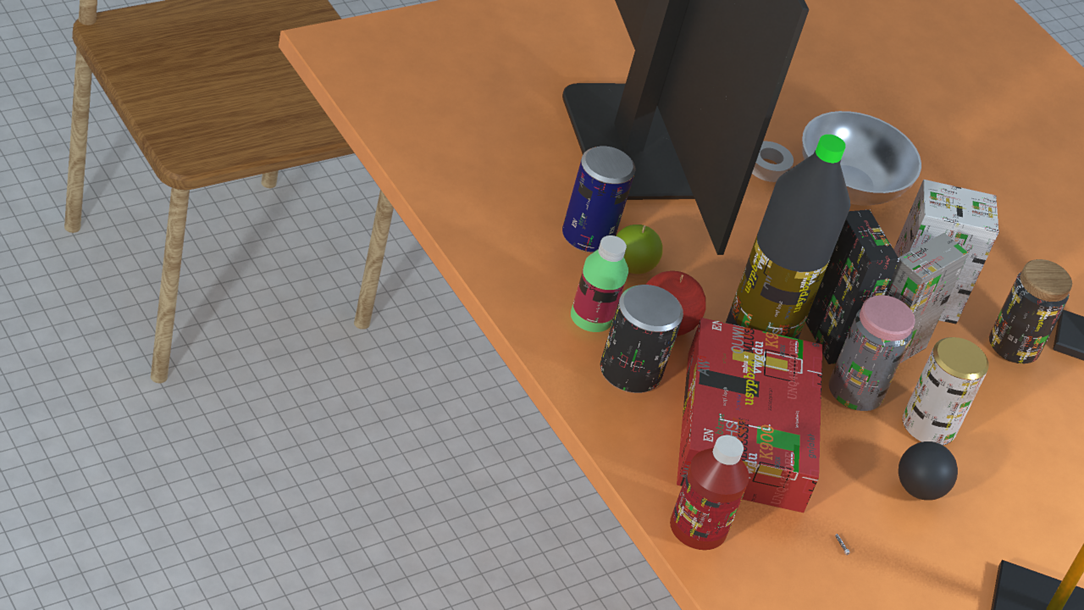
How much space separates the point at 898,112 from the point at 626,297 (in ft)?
2.337

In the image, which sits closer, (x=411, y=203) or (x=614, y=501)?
(x=614, y=501)

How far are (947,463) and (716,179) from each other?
1.418 ft

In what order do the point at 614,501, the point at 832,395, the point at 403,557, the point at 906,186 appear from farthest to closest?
1. the point at 403,557
2. the point at 906,186
3. the point at 832,395
4. the point at 614,501

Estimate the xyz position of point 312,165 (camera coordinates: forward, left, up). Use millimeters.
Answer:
(4149, 428, 259)

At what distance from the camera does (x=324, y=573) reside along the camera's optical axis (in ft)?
11.409

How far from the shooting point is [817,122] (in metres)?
2.914

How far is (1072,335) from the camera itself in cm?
276.6

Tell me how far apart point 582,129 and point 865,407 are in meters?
0.545

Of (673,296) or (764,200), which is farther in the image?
(764,200)

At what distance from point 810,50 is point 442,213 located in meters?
0.677

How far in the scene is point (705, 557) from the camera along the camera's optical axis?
2408 millimetres

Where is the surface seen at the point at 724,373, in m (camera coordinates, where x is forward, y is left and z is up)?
(2.527, -0.207, -0.077)

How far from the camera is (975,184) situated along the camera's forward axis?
2968mm

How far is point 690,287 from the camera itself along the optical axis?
8.549 feet

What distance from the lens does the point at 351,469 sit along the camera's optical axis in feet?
11.939

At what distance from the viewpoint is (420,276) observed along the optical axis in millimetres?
3995
